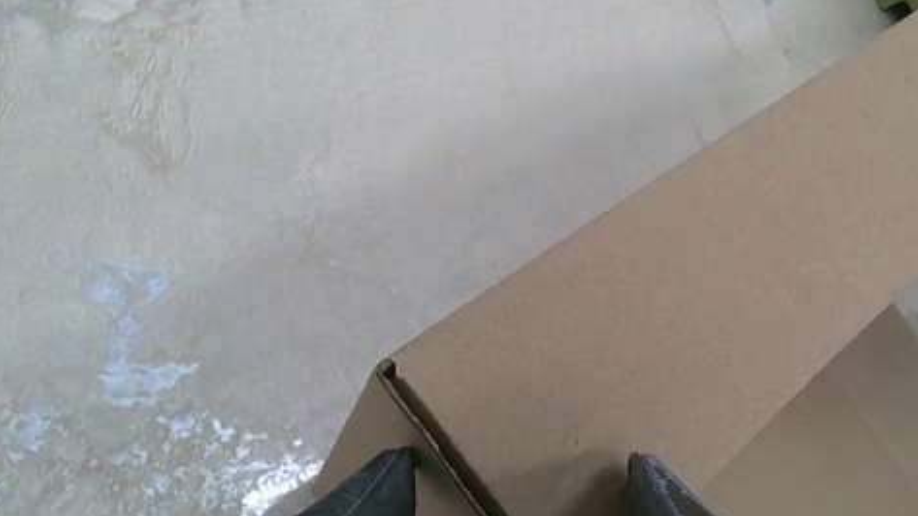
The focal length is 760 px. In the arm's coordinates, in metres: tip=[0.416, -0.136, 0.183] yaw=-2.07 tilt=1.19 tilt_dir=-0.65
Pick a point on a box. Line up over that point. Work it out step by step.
Box: at (713, 330)
Spot straight below the gripper: (518, 466)
Offset right in the picture: about 0.044 m
Offset up in the picture: about 0.033 m
Picture right, in the arm's axes = (cos(yaw), sin(yaw)) = (cos(-2.07), sin(-2.07)) = (-0.479, -0.878)
Picture up, in the arm's axes = (-sin(yaw), cos(yaw)) = (0.878, -0.479)
Move = offset right * picture right + offset up * picture up = 0.044 * (-0.479, -0.878) + 0.033 * (0.878, -0.479) = (0.008, -0.054) m
Goal = tip + move = (0.416, -0.136) + (0.008, -0.054) = (0.424, -0.190) m
Distance to move = sqrt(0.008^2 + (-0.054)^2) = 0.055 m
Lined up before moving (within 0.02 m)? 0.055 >= 0.02, so no
